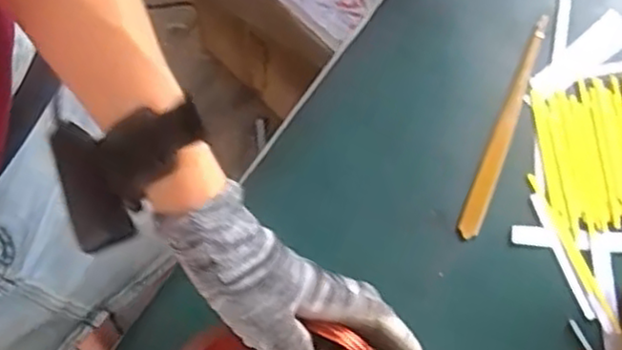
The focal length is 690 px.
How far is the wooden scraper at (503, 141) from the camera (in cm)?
59.0
